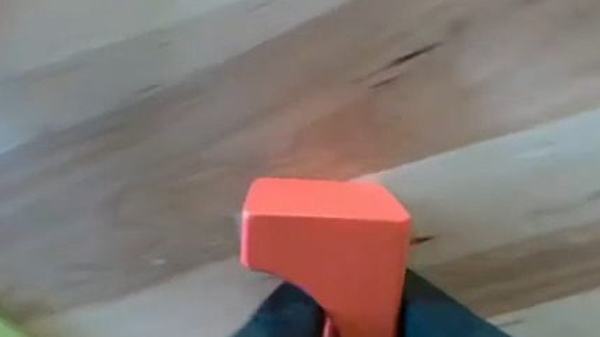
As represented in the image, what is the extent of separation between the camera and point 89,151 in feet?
0.345

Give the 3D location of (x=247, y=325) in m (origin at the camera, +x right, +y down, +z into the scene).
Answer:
(-0.008, 0.025, 0.070)

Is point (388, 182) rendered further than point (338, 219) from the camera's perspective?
Yes

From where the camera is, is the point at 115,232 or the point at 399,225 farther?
the point at 115,232

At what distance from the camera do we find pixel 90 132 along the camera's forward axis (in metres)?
0.105

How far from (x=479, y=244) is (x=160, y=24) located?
89mm

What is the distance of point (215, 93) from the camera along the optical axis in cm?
10.2

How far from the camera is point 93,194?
0.107 m

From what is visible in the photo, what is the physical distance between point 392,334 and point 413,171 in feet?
0.128

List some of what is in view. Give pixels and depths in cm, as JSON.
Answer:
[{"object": "red block", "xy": [327, 248], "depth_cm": 7.8}]

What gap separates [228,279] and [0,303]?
2.29 inches

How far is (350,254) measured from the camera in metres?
0.078

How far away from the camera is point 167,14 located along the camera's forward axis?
0.100m

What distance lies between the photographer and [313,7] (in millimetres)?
99

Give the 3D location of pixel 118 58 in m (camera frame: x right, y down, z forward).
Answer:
(-0.040, -0.024, 0.102)

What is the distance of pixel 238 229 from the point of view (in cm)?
10.7

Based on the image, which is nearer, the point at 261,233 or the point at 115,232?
the point at 261,233

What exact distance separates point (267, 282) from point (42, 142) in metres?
0.061
